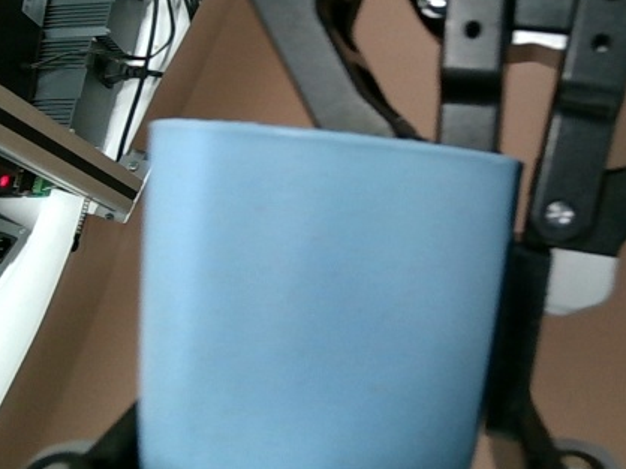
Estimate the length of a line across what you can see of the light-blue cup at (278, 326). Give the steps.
Actual size: about 6.4 cm
Edges: (142, 318), (490, 340)
Size in the image = sqrt((490 - 142)^2 + (340 - 318)^2) = 349 px
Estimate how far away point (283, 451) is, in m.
0.095
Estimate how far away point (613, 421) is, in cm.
42.1
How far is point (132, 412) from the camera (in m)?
0.127
